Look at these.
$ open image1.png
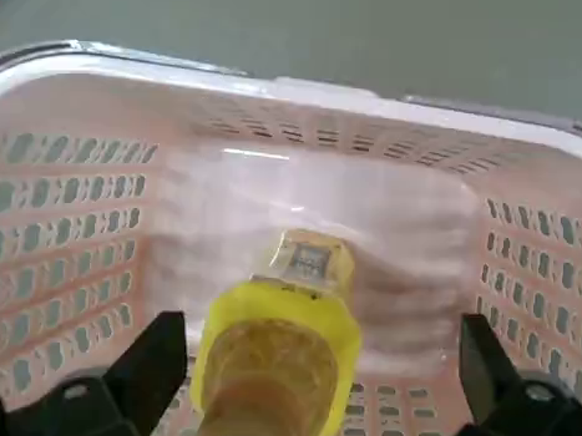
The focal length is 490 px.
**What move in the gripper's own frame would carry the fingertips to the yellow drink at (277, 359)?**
left 1.6 cm, down 1.3 cm, back 0.1 cm

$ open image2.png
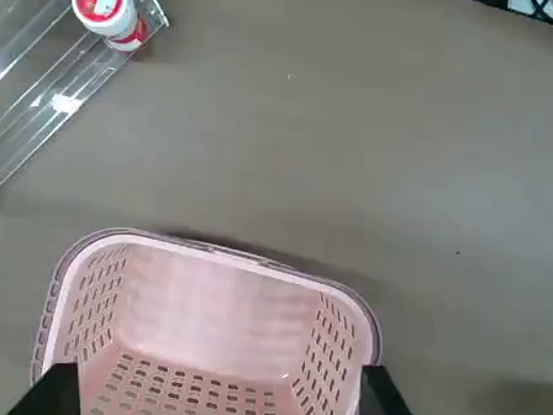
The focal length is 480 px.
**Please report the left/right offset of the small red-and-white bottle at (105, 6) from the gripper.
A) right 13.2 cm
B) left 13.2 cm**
B) left 13.2 cm

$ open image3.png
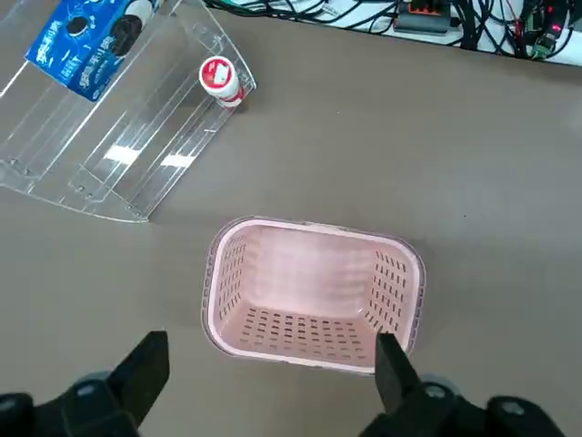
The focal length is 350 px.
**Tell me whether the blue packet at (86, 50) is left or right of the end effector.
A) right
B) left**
B) left

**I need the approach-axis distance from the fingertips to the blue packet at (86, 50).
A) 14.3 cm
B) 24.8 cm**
B) 24.8 cm

